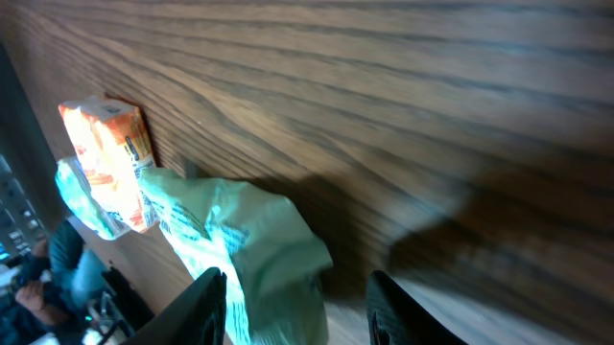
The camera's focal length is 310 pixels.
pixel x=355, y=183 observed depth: 95 millimetres
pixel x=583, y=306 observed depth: 68 millimetres
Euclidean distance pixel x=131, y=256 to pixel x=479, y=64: 387 millimetres
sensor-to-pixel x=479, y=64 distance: 62 millimetres
